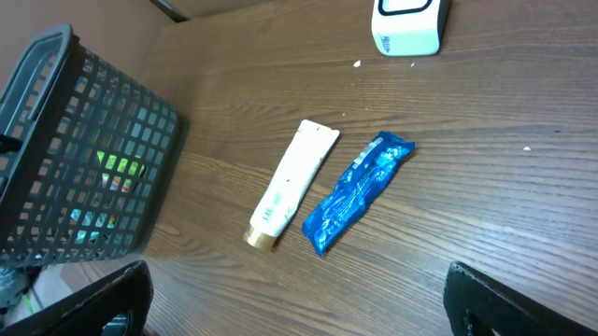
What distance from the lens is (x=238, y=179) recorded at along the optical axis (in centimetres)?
56.8

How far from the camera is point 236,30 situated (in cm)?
72.6

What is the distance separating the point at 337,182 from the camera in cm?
41.6

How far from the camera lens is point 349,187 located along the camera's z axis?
15.83 inches

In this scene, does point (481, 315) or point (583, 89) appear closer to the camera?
point (481, 315)

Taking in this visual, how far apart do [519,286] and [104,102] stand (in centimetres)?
66.0

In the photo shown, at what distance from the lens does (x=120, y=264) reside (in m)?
0.70

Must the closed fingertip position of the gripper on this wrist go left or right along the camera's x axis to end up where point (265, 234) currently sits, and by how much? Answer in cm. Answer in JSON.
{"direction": "left", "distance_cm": 4.5}

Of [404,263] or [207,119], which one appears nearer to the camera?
[404,263]

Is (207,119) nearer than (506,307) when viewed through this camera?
No

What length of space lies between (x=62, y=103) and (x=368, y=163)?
0.49 meters

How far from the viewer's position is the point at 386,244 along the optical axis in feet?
1.26

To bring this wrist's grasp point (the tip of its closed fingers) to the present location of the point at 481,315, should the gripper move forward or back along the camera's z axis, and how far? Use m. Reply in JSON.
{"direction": "back", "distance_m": 0.019}

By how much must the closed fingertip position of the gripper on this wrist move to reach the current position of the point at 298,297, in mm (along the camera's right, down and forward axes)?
(3, 151, 335)

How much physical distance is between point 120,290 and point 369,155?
35.2 cm

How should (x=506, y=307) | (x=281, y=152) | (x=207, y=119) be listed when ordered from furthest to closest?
(x=207, y=119) → (x=281, y=152) → (x=506, y=307)

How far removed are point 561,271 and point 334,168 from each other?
28.0cm

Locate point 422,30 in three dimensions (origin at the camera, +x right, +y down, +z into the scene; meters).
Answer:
(0.165, -0.178, 0.393)

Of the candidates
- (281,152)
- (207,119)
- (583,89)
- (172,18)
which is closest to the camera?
(583,89)

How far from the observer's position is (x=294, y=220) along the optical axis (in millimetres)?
473

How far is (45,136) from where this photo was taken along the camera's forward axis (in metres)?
0.47

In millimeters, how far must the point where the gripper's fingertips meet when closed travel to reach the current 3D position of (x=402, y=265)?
314

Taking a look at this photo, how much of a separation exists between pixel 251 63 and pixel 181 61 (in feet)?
0.95

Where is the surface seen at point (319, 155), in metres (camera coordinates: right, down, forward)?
(0.035, -0.017, 0.463)

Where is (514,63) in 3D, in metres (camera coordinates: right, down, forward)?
(0.266, -0.126, 0.366)

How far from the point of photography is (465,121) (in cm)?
37.7

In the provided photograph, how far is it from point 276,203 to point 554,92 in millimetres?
367
